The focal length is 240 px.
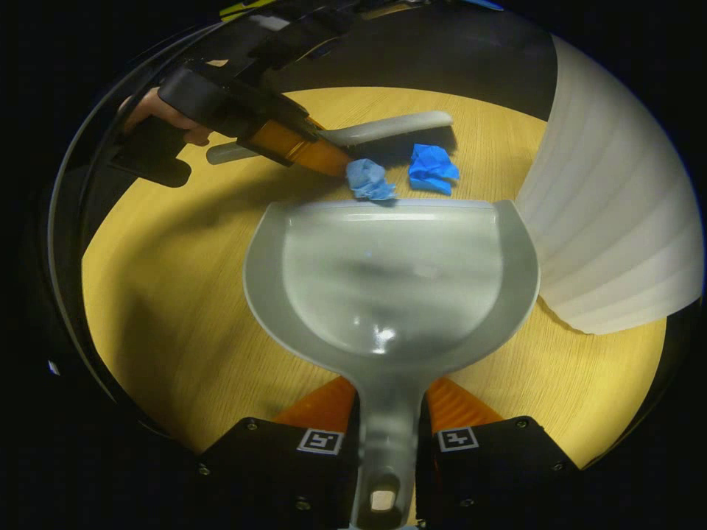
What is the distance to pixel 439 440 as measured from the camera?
59mm

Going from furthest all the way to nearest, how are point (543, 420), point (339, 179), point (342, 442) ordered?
point (339, 179)
point (543, 420)
point (342, 442)

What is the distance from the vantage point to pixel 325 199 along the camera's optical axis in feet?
0.821

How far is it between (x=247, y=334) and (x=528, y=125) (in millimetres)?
580

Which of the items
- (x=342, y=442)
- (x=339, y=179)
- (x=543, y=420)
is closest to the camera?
(x=342, y=442)

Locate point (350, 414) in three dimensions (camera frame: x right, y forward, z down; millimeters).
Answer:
(-5, 86, 75)

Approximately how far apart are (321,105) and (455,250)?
43.8cm

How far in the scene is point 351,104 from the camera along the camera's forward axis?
36.0cm

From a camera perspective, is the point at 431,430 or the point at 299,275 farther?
the point at 299,275

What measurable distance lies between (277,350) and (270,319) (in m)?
0.064

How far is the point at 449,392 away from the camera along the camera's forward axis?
0.097 m

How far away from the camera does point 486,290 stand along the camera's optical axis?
0.158 meters

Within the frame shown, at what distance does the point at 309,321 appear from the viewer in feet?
0.575

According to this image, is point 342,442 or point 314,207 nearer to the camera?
point 342,442

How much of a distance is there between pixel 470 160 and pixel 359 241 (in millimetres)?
201

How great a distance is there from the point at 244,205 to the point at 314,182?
96mm

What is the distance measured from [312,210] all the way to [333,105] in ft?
1.103

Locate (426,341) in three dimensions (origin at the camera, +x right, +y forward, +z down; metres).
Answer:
(0.050, 0.153, 0.062)

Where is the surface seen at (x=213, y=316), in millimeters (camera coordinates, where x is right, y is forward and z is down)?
(-152, 215, 59)

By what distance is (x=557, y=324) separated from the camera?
0.148 metres

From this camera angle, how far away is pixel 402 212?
19.8 cm

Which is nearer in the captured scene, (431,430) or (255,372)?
(431,430)

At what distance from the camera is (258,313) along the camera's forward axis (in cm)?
14.2
